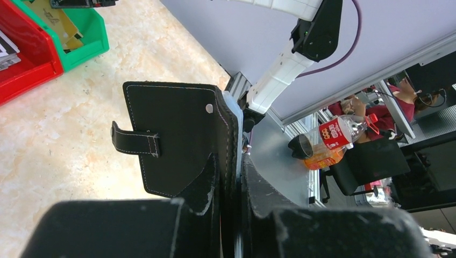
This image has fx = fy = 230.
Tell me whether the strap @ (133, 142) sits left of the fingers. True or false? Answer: true
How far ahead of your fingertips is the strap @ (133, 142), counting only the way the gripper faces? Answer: around 0.038 meters
